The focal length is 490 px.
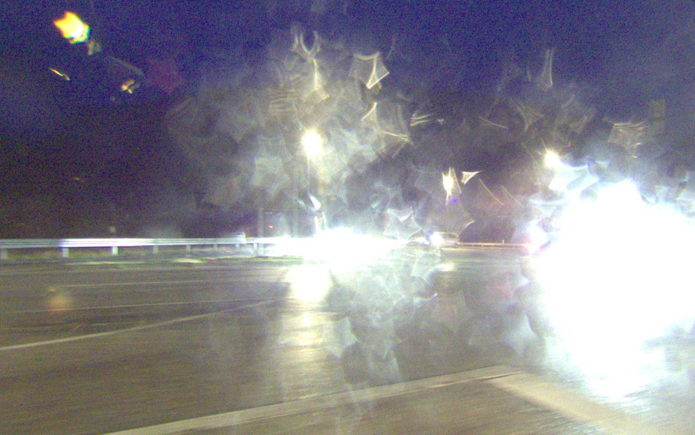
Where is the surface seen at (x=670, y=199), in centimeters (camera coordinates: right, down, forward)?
(2030, -107, 2959)

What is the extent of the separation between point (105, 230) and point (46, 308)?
19.0 metres

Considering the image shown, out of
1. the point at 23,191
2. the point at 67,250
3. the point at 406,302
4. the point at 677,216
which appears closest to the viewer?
the point at 406,302

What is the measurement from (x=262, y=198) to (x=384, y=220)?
144 feet

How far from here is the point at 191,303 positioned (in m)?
8.60

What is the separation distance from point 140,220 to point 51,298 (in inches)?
824

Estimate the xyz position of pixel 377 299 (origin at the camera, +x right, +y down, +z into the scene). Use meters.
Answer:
(0.56, 1.45, 9.09)

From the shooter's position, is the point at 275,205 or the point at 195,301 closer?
the point at 195,301

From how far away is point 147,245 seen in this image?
2711 cm

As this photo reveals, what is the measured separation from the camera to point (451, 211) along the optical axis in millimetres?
24069

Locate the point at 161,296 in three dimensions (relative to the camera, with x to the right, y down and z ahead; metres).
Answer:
(-3.30, 1.36, 9.16)

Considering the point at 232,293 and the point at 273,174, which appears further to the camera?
the point at 273,174

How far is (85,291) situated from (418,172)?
56.5 feet

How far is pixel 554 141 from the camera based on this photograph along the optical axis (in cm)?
3191

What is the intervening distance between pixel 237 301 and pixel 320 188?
10.0 m

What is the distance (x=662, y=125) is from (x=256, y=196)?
16330 millimetres

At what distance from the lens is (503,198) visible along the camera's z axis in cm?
3342

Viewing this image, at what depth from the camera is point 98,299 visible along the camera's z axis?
8.72 meters

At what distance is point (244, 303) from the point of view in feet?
27.8

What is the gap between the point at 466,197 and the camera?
2385 centimetres

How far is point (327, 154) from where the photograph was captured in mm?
18225

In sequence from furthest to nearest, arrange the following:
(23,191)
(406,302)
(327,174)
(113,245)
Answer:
(23,191) > (113,245) > (327,174) > (406,302)

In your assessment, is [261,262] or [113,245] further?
[113,245]
